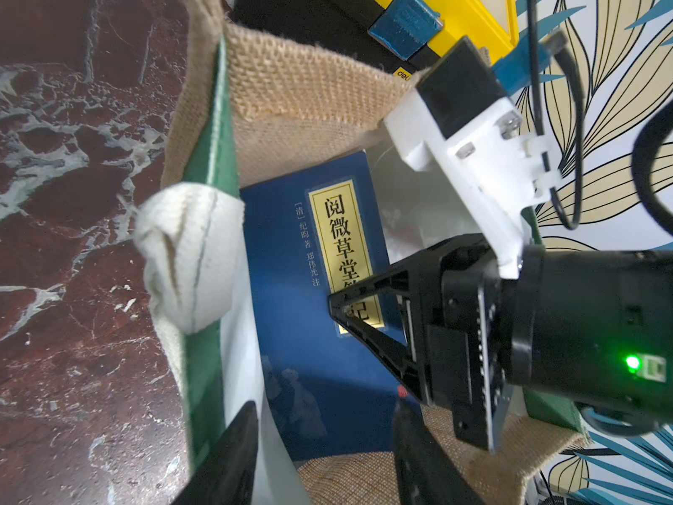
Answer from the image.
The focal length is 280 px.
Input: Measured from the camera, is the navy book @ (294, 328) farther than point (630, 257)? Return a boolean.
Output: True
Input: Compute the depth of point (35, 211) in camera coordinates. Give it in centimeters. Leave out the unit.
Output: 21.5
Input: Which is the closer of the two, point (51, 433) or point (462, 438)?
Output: point (462, 438)
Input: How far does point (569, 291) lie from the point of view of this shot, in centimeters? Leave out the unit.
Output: 10.7
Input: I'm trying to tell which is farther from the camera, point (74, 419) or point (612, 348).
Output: point (74, 419)
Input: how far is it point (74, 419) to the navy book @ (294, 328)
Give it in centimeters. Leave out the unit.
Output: 19.4
